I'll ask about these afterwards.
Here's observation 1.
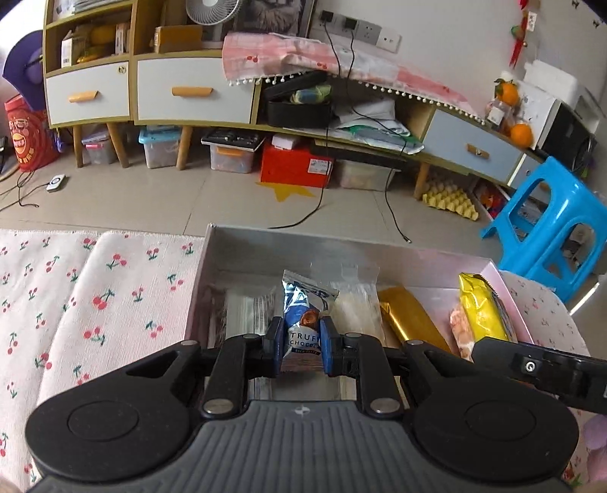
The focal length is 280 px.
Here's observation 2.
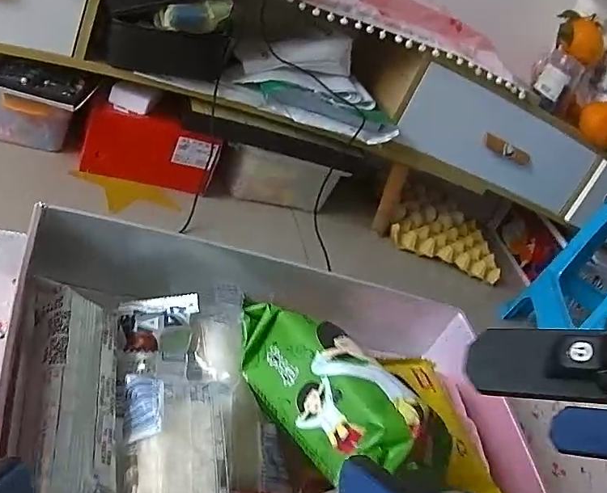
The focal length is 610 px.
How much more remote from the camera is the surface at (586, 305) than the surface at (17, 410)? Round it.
1.03 m
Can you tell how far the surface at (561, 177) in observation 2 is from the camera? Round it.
1.19 m
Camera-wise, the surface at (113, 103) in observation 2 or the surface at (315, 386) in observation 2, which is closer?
The surface at (315, 386) in observation 2
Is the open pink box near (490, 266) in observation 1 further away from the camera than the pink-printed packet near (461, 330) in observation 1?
Yes
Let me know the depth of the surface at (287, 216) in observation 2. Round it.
1.12 m
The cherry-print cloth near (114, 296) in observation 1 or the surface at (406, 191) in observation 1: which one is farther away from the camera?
The surface at (406, 191) in observation 1
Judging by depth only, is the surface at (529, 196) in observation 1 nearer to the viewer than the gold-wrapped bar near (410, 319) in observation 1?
No
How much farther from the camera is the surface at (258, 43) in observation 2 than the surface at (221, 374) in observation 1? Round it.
0.92 m
